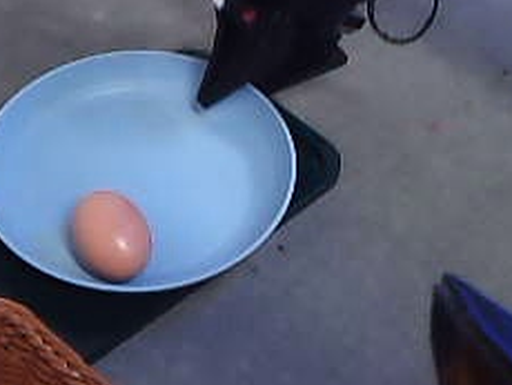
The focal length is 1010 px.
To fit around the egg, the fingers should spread 46 millimeters.
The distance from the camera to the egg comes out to 592 millimeters.
